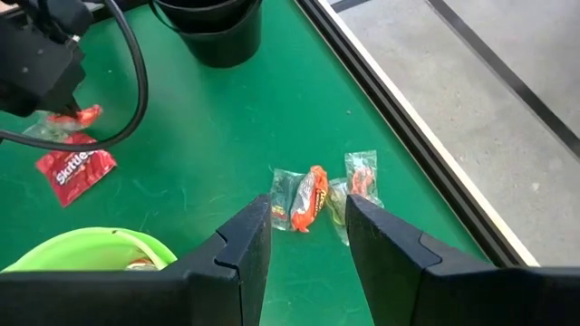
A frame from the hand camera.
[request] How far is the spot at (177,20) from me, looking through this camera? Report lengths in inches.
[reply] Somewhere near 13.5 inches.
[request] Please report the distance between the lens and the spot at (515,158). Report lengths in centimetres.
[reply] 123.9 centimetres or so.
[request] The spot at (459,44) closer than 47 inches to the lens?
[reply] no
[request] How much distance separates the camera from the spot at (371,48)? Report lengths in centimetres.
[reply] Approximately 148.2 centimetres.
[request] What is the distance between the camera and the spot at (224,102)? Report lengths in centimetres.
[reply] 41.2 centimetres or so.
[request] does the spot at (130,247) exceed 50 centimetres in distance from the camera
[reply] no
